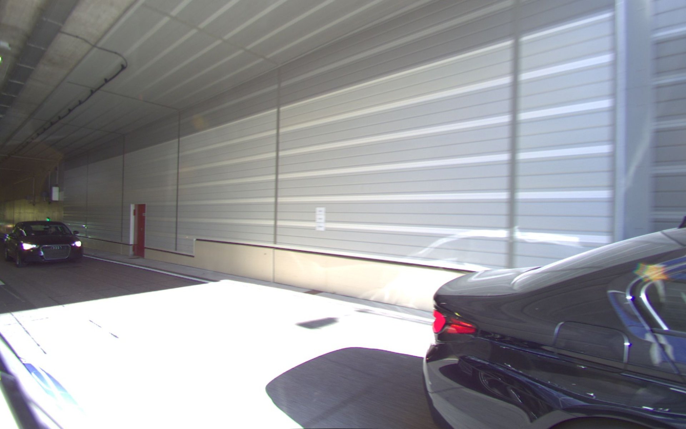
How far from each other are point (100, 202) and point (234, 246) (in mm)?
11190

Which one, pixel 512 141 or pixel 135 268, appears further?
pixel 135 268

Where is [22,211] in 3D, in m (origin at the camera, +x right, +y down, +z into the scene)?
(-26.03, -0.12, 29.43)

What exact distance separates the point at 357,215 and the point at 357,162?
0.93 meters

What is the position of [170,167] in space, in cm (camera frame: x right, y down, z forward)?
(-550, -145, 1172)

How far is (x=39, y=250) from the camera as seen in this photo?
38.2ft

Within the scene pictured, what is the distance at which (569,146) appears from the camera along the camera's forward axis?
4254 mm

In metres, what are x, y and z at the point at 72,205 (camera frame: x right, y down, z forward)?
(-14.65, -0.44, 19.67)

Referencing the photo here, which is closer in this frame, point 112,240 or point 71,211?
point 112,240

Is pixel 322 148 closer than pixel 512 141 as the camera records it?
No

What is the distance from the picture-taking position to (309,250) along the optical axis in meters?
7.21

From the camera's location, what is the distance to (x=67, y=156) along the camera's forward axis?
19.1 metres

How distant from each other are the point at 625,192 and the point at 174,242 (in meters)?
11.3

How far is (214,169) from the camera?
981 cm

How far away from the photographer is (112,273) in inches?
389

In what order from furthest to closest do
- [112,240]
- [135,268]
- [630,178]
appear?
[112,240] → [135,268] → [630,178]

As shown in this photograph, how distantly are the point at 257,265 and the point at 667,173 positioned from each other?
7.28 meters

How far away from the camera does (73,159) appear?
65.3 feet

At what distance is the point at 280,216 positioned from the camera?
25.7 feet

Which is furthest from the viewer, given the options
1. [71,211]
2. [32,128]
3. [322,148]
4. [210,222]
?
[71,211]

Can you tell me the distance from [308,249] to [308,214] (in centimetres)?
70

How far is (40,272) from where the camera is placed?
10277 millimetres

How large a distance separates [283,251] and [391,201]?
116 inches
